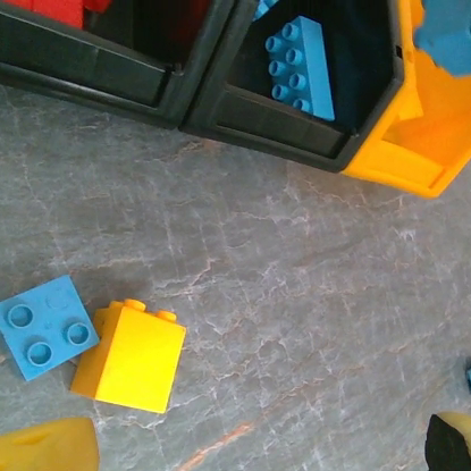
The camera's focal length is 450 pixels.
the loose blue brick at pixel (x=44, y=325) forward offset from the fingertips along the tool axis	8 centimetres
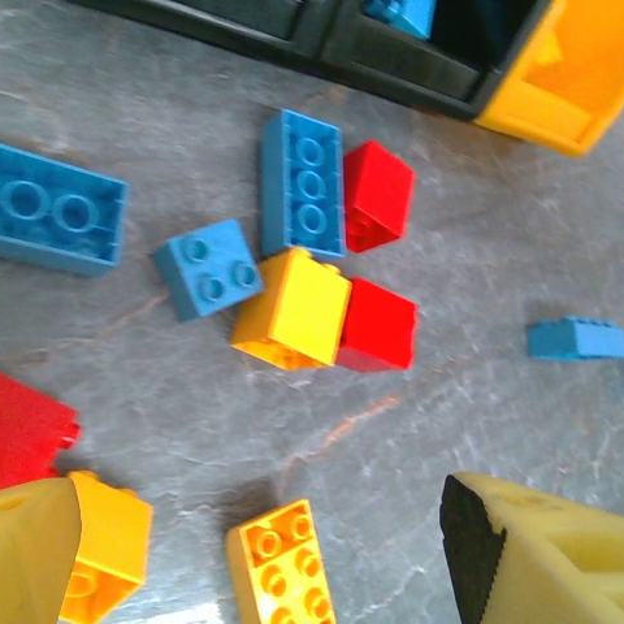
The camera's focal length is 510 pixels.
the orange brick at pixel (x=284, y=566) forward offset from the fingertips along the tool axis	6 centimetres
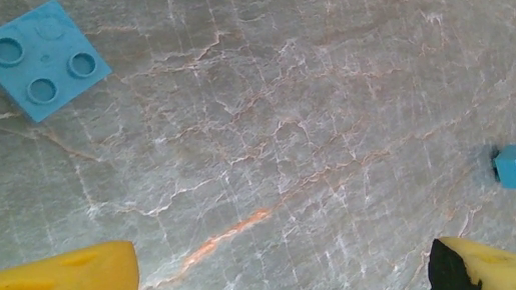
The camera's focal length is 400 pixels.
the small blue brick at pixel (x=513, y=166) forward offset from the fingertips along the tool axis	24 centimetres
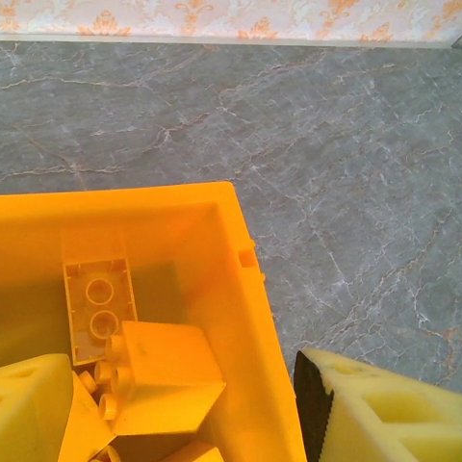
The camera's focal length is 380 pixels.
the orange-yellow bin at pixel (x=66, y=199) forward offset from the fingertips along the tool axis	6 centimetres
